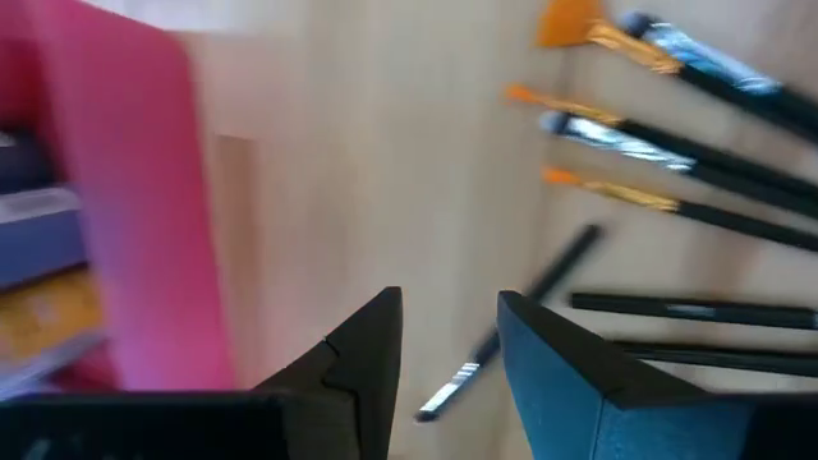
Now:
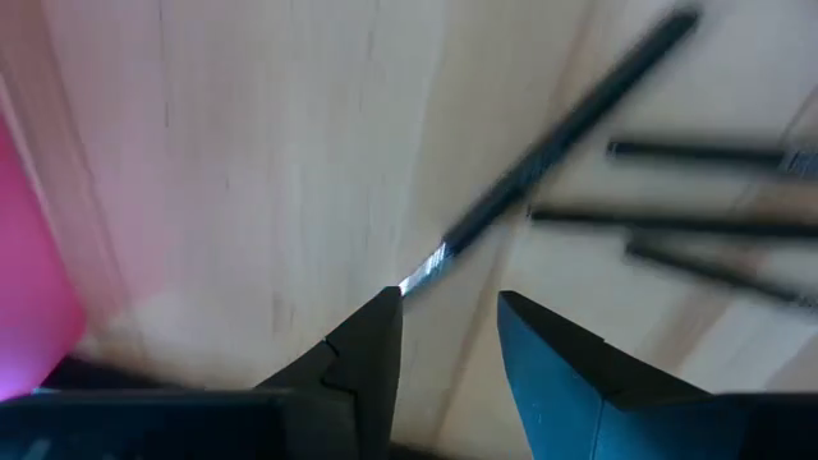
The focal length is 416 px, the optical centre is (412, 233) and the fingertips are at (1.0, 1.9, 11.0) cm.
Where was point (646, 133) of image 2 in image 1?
[589, 288]
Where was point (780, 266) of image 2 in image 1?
[703, 375]
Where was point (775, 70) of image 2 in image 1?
[654, 255]
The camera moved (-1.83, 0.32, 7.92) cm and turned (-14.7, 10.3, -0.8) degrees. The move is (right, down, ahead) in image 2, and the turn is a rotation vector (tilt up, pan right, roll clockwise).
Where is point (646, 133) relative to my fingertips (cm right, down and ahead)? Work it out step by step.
Match in image 1: (589, 288)
Lens distortion: small
Without the rotation = (589, 288) rotated by (14.7, -10.3, 0.8) degrees = (506, 182)
Parallax in x = 506 - 646 = -140 px
Pixels from centre = 506 - 412 = 94 px
Depth = (focal length * move right - pixels from centre * move ahead) / parallax = (416 * (-1.83) - 94 * 7.92) / (-140) = (-761.28 - 744.48) / (-140) = -1505.76 / (-140) = 10.8 cm
Right of the camera = (x - centre x) * depth / focal length = (646 - 412) * 10.8 / 416 = 6.1 cm
Down from the camera = (y - centre y) * depth / focal length = (133 - 233) * 10.8 / 416 = -2.6 cm
Offset = (right, down, depth) - fingertips = (6.1, -2.6, 10.8) - (1.0, 1.9, 11.0) = (5.1, -4.5, -0.2) cm
Is that point where the fingertips would close? no
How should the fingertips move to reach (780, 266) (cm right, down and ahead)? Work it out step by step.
Match in image 1: (703, 375)
Lens distortion: small
Without the rotation = (703, 375) rotated by (14.7, -10.3, 0.8) degrees = (591, 258)
Parallax in x = 591 - 780 = -189 px
Pixels from centre = 591 - 412 = 179 px
Depth = (focal length * move right - pixels from centre * move ahead) / parallax = (416 * (-1.83) - 179 * 7.92) / (-189) = (-761.28 - 1417.68) / (-189) = -2178.96 / (-189) = 11.5 cm
Right of the camera = (x - centre x) * depth / focal length = (780 - 412) * 11.5 / 416 = 10.2 cm
Down from the camera = (y - centre y) * depth / focal length = (266 - 233) * 11.5 / 416 = 0.9 cm
Offset = (right, down, depth) - fingertips = (10.2, 0.9, 11.5) - (1.0, 1.9, 11.0) = (9.2, -1.0, 0.5) cm
Is that point where the fingertips would close? no
